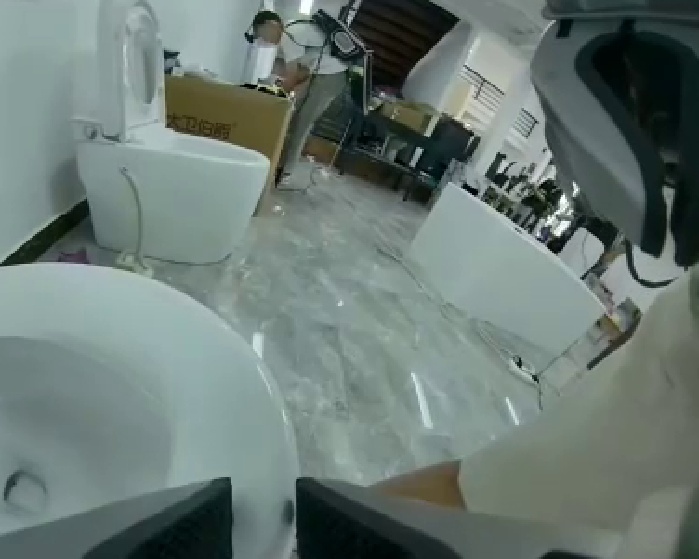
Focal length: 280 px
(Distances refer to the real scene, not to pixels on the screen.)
<question>The point at (489, 322) to the point at (71, 233), how far?</question>
<answer>2.62 m</answer>
<question>If you measured from the camera, would the point at (489, 322) or the point at (328, 151) be closer?</question>
<answer>the point at (489, 322)</answer>
<question>What's the camera's distance to the point at (79, 182)?</question>
<answer>0.91 m</answer>
<question>So how far away from us is the point at (417, 446) in this picture?</question>
<answer>0.88 m</answer>
<question>Compared with the point at (290, 181), is the point at (71, 233) farther from the camera?</question>
<answer>no</answer>
<question>distance between the point at (79, 182) and the point at (417, 446)?</question>
<answer>1.80 m</answer>
<question>The point at (408, 112) is how far from the camera?</question>
<answer>4.26 m</answer>
<question>Please give distance of the point at (328, 151) from the point at (408, 112).</question>
<answer>1.36 m</answer>
